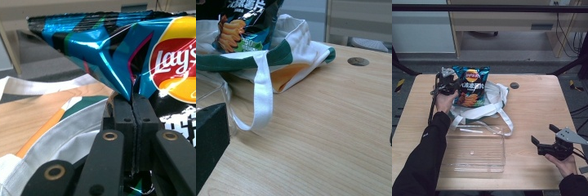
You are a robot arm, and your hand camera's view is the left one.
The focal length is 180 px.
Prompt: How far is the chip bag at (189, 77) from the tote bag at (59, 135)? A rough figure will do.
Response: 14 cm

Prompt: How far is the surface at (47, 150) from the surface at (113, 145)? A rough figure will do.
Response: 13 cm

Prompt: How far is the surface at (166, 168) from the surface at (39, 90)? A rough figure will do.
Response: 28 cm

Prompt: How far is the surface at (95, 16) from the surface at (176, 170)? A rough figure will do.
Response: 9 cm

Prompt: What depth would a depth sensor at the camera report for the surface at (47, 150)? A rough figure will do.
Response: 18 cm

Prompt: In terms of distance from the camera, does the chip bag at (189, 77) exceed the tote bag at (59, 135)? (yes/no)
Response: no

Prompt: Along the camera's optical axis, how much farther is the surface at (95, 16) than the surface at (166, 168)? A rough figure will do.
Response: 4 cm

